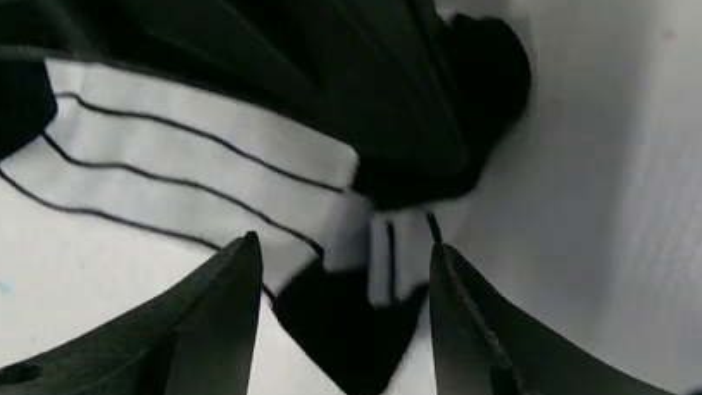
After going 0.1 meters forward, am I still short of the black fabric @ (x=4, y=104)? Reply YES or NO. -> NO
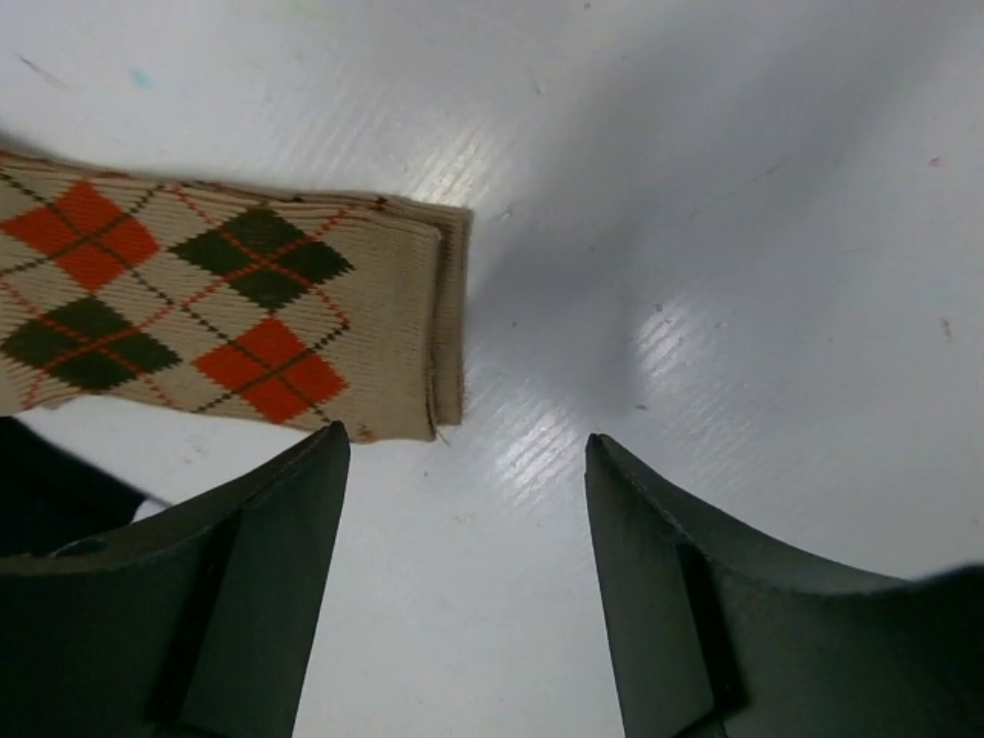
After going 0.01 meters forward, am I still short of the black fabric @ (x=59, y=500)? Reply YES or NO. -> YES
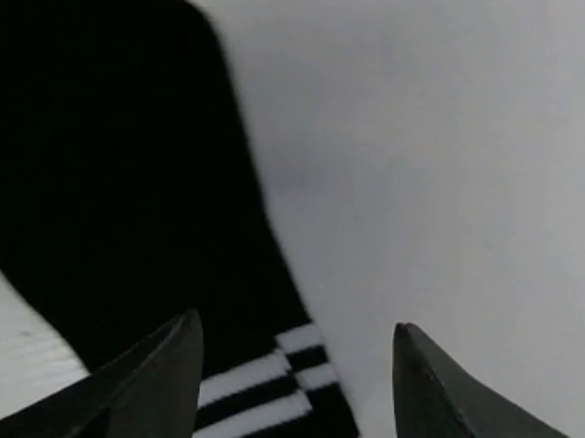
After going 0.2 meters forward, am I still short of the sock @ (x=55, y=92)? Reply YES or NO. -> NO
